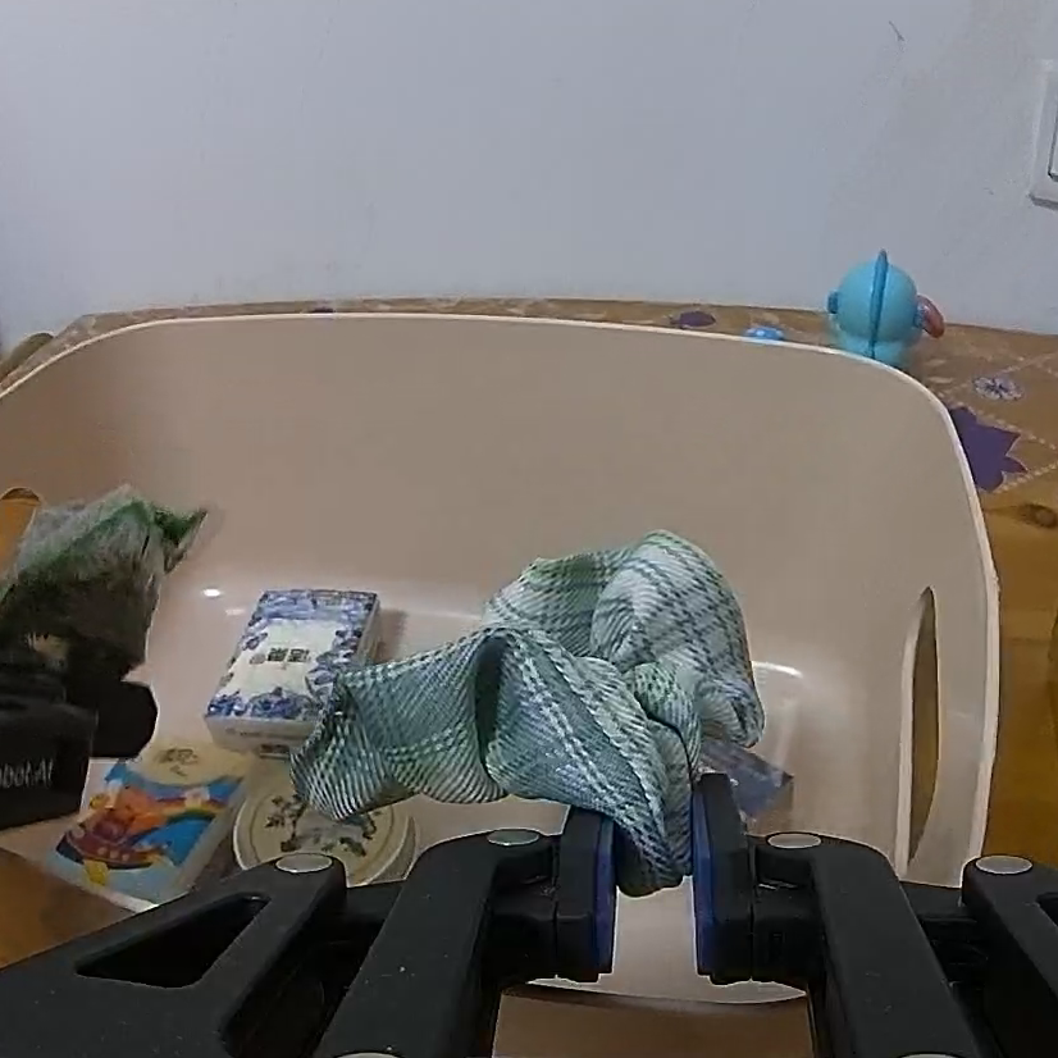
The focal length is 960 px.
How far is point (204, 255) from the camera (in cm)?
59.1
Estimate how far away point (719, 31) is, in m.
0.48
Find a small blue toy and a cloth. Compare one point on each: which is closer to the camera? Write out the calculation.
Small blue toy: at (872, 310), depth ≈ 46.8 cm
Cloth: at (596, 674), depth ≈ 13.4 cm
Comparison: 13.4 < 46.8
Closer: cloth
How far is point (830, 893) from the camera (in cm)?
8.5
